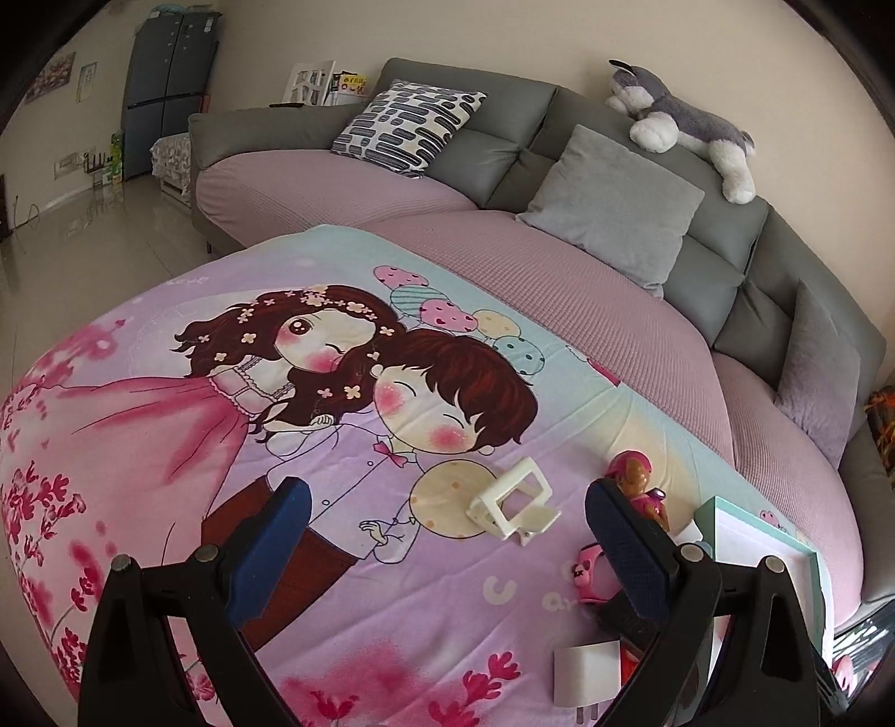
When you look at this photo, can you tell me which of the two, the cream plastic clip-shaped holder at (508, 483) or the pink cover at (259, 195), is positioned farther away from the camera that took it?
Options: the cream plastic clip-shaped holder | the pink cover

the pink cover

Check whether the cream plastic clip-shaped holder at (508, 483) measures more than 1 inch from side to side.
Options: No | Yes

Yes

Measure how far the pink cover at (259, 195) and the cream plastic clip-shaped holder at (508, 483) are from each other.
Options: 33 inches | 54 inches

33 inches

